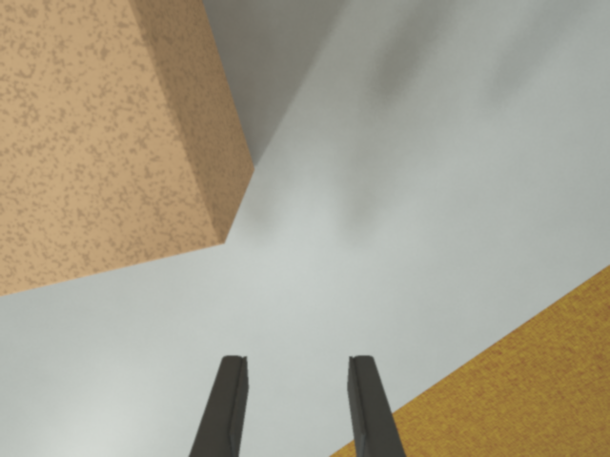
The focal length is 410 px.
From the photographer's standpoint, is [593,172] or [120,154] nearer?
[120,154]

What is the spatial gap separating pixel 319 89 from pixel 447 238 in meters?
0.075

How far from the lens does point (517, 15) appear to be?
0.127m

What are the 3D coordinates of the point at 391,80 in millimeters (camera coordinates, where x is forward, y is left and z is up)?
(134, -29, 49)

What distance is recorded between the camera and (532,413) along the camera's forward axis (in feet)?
4.409

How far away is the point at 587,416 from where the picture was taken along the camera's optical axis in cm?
135.0

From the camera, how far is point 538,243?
159 millimetres

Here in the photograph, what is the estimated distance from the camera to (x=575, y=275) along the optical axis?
0.540 feet

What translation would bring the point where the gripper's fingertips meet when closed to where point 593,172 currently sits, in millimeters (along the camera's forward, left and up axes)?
(28, -107, 63)

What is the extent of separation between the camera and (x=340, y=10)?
12.6cm

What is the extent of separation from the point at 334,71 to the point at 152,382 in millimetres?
155

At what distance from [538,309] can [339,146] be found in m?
0.111

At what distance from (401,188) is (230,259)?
0.072 metres

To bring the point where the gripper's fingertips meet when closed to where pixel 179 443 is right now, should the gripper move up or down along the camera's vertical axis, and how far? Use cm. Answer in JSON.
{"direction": "down", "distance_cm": 6.5}

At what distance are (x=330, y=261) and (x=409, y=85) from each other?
71 mm

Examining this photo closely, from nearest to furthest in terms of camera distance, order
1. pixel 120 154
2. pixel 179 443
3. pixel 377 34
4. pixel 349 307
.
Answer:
pixel 120 154
pixel 377 34
pixel 349 307
pixel 179 443

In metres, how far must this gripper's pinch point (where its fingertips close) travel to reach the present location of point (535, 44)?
0.127

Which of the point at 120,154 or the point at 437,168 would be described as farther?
the point at 437,168

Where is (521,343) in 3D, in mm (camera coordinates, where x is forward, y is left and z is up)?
(1227, -657, -348)

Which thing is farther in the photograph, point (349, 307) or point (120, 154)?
point (349, 307)

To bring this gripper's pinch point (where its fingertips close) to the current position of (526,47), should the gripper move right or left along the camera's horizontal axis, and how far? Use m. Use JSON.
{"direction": "right", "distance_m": 0.073}

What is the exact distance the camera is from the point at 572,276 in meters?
0.165

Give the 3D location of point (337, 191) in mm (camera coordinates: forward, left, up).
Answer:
(150, -12, 14)

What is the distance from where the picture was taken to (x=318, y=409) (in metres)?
0.193

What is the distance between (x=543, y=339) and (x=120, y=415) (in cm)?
133.0

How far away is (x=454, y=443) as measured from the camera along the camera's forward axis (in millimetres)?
1398

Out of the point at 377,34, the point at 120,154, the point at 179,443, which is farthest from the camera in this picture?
the point at 179,443
